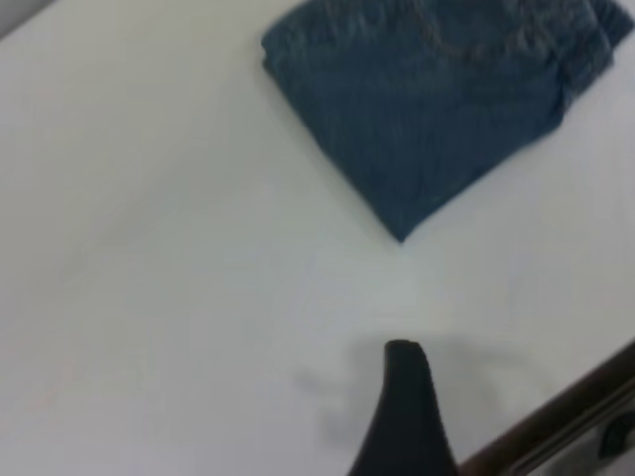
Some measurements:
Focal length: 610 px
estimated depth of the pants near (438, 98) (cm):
50
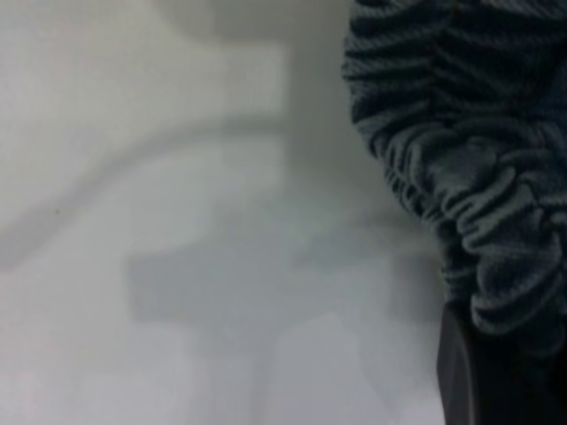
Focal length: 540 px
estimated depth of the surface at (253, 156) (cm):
13
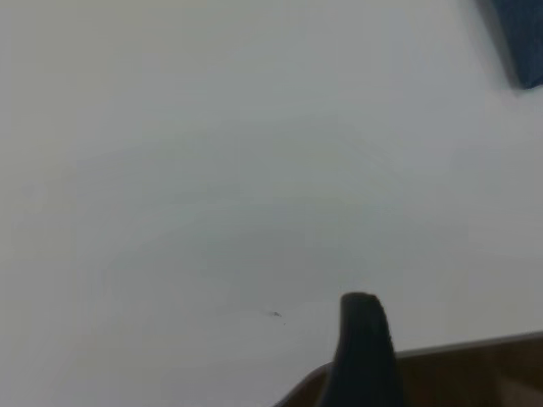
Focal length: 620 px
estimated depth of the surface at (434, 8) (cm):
51
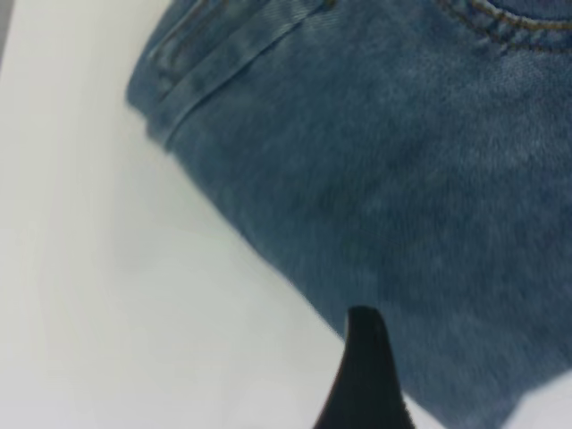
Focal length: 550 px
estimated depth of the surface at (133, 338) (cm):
27
